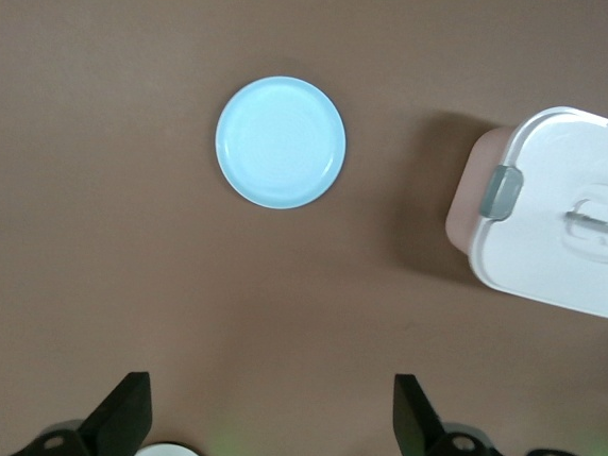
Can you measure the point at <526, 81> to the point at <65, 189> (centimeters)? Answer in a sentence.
The distance is about 70.9 centimeters.

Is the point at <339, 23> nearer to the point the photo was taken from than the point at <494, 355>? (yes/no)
yes

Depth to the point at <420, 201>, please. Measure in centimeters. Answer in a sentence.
The point at <420, 201> sits about 66.0 centimeters away.

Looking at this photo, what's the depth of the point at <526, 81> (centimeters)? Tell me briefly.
Close to 63.8 centimeters.

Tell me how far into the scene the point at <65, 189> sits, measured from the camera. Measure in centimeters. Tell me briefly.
59.2 centimeters.

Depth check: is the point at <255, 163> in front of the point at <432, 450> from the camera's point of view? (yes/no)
no

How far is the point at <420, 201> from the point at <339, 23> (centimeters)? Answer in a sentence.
I get 28.9 centimeters.

